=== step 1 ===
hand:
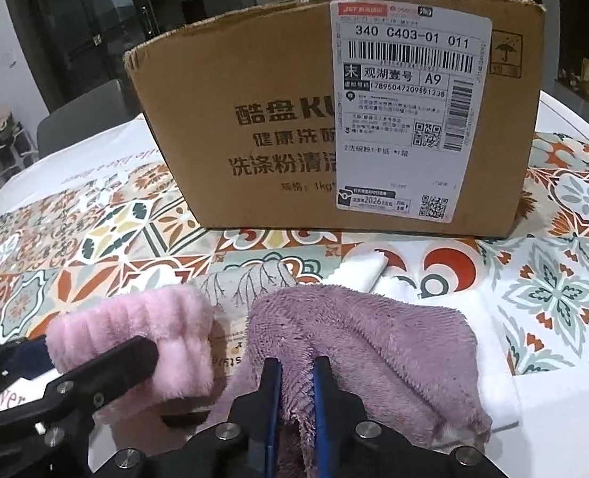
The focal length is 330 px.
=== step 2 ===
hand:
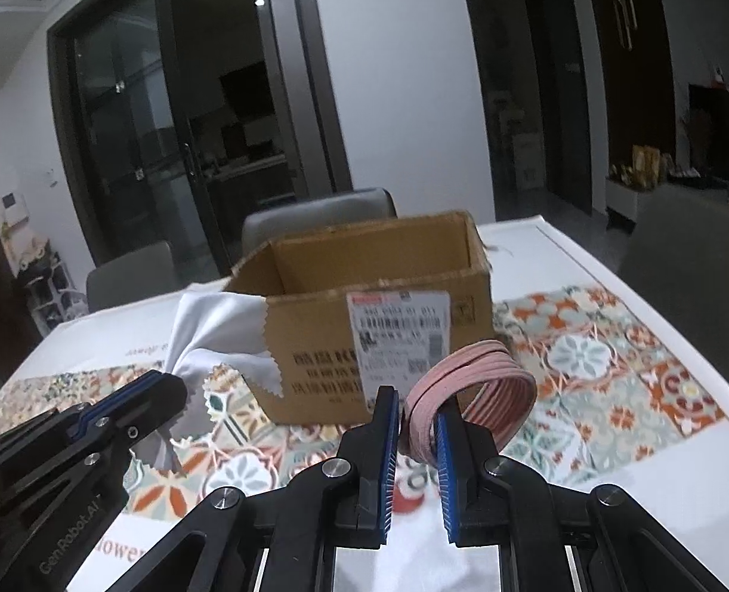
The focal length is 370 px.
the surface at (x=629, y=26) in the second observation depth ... 145 centimetres
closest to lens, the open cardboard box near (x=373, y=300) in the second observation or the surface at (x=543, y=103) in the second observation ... the open cardboard box near (x=373, y=300) in the second observation
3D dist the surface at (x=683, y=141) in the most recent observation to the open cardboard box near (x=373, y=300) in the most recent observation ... 297 centimetres
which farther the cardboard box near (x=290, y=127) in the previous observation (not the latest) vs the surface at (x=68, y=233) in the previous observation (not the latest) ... the surface at (x=68, y=233) in the previous observation (not the latest)
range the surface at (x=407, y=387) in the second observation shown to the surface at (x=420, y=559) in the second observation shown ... 14 centimetres
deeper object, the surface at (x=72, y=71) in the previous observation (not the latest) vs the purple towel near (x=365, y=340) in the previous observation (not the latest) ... the surface at (x=72, y=71) in the previous observation (not the latest)
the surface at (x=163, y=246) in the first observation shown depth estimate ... 25 centimetres
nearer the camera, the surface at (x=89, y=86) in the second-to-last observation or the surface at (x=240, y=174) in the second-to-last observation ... the surface at (x=240, y=174) in the second-to-last observation
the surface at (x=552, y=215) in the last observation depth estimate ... 264 centimetres
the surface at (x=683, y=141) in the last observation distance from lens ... 176 centimetres
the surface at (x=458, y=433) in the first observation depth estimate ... 10 centimetres
